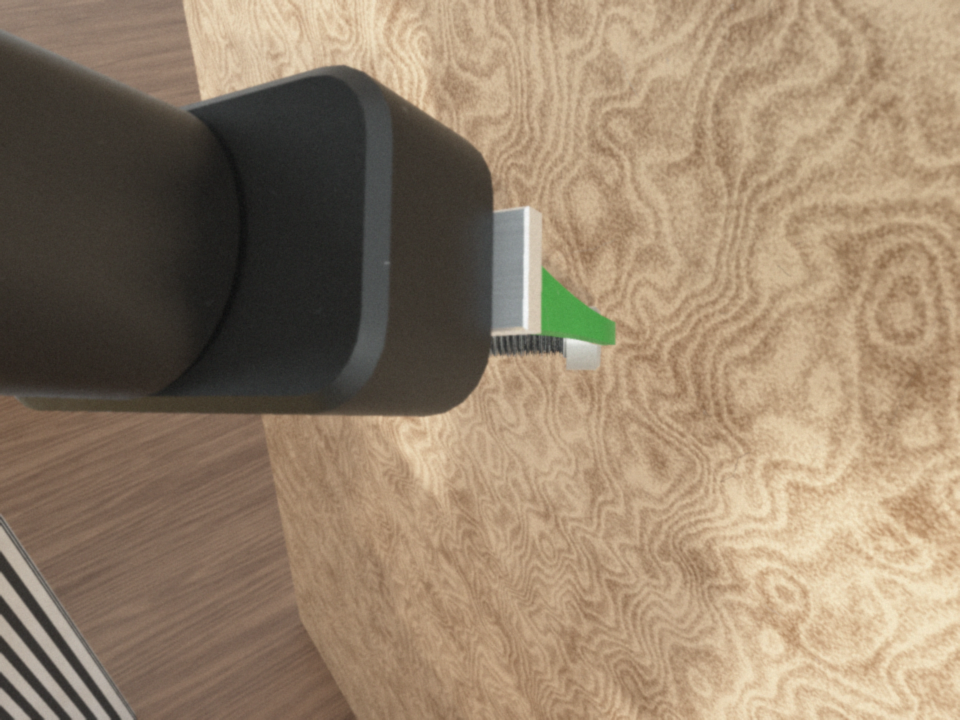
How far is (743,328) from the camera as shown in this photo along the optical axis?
0.728 ft

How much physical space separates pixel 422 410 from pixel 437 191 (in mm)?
33

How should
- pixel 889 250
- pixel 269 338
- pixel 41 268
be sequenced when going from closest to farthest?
pixel 41 268
pixel 269 338
pixel 889 250

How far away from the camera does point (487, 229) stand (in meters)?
0.12

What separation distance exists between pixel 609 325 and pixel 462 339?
0.320 ft

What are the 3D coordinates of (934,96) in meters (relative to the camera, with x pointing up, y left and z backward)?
(0.055, -0.095, -0.156)

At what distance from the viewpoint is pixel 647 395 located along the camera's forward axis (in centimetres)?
27.1

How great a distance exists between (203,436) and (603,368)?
134.3 cm

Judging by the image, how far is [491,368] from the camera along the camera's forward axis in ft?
1.19

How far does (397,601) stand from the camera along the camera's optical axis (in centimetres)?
67.5

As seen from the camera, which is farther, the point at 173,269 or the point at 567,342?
the point at 567,342

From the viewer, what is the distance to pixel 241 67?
1.609 ft

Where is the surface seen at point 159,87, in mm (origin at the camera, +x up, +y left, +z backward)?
(894, 1051, -2448)

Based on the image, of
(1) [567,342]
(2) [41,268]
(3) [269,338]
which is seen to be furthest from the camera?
(1) [567,342]

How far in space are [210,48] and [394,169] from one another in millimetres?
506

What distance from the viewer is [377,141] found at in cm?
9.6

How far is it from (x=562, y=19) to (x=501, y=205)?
8.2cm

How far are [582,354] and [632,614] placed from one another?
17.8 centimetres

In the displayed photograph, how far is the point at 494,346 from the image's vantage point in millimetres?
218

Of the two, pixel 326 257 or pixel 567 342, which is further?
pixel 567 342

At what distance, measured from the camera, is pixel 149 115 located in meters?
0.09

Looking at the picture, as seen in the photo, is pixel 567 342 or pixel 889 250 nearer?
pixel 889 250

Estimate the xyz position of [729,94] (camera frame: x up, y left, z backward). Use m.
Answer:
(0.070, -0.066, -0.196)
